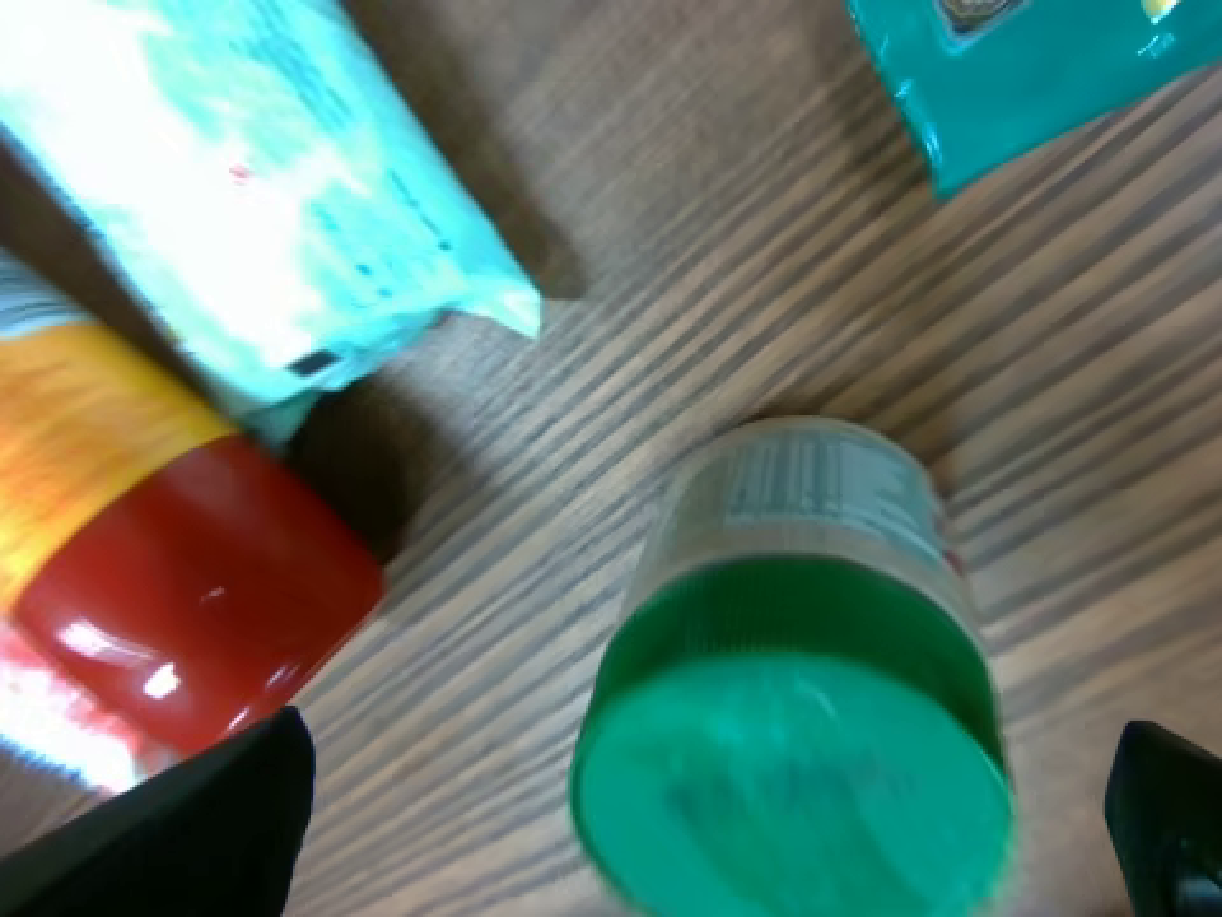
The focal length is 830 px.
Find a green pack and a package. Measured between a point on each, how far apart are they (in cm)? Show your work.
Green pack: at (1004, 72), depth ≈ 13.7 cm
Package: at (204, 115), depth ≈ 14.0 cm
Gap across the image ≈ 13.6 cm
Depth gap = 14.0 − 13.7 = 0.3 cm
Total distance = √(gap across the image² + depth gap²) = √(13.6² + 0.3²) = 13.6 cm
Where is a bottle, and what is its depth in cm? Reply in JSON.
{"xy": [171, 569], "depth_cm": 15.9}
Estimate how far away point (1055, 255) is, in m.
0.160
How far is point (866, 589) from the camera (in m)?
0.119
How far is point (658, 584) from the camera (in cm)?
13.1
